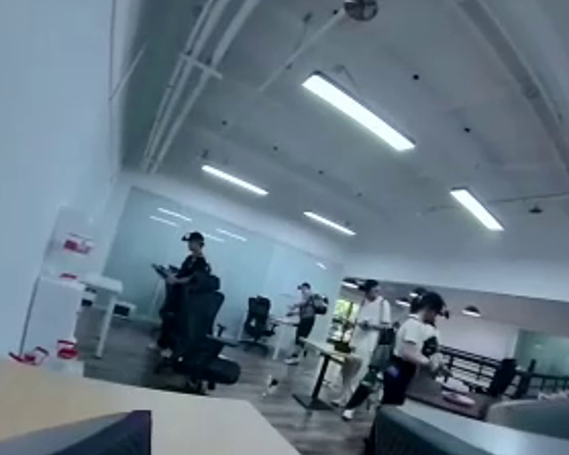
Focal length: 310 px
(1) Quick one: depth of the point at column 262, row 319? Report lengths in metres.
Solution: Around 4.89 m
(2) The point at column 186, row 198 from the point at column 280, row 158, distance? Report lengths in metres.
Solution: Around 1.76 m
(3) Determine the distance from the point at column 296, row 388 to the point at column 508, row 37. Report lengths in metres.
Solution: Around 3.91 m
